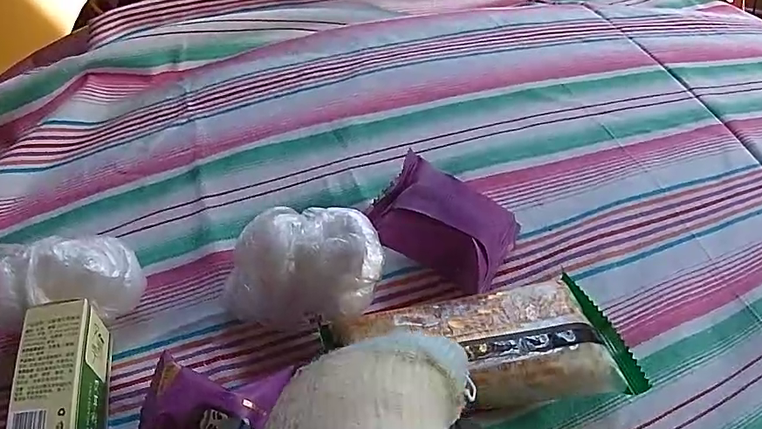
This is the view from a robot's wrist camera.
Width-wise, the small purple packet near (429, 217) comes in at 0.038 m.
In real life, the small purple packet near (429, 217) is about 0.057 m long.
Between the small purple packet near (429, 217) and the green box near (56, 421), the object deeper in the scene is the small purple packet.
